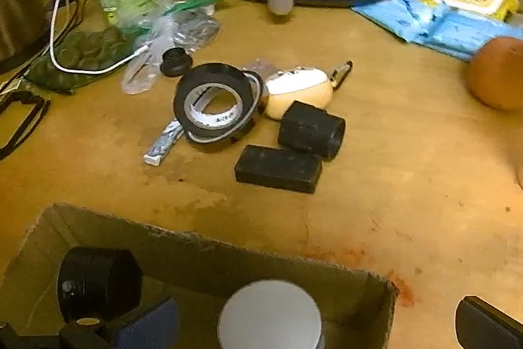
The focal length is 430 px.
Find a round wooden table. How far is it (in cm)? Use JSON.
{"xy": [438, 211], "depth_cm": 33.6}
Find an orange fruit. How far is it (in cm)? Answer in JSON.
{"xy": [503, 73], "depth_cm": 38.0}
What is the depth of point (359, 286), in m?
0.23
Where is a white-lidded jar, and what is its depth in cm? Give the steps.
Location: (271, 333)
Opposite edges: (218, 342), (322, 327)
Size in the image = sqrt((322 - 218)**2 + (342 - 327)**2) = 105 px
Real size ~ 5.3 cm
Depth = focal length * real size / size in the image = 430 * 5.3 / 105 = 21.7 cm
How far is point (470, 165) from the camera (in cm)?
36.7
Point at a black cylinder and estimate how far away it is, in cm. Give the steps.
Location: (312, 130)
Opposite edges: (280, 121), (343, 141)
Size in the image = sqrt((343 - 280)**2 + (141 - 121)**2) = 66 px
Real size ~ 5.5 cm
Depth = focal length * real size / size in the image = 430 * 5.5 / 66 = 35.8 cm
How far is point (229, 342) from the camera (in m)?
0.20
